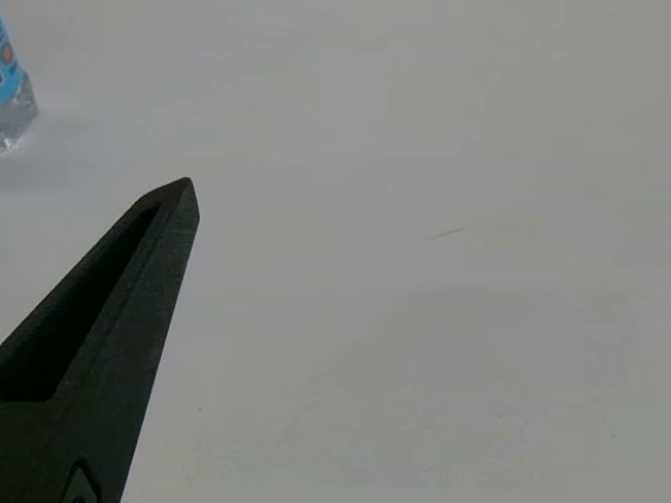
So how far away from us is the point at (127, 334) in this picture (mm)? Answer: 102 millimetres, roughly.
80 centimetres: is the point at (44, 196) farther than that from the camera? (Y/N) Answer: N
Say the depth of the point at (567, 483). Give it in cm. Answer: Maybe 23.0 centimetres.
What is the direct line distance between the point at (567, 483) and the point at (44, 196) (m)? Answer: About 0.283 metres, straight-line.
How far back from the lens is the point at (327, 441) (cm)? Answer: 24.9 centimetres or so.
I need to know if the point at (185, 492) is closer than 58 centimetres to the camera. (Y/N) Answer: Y
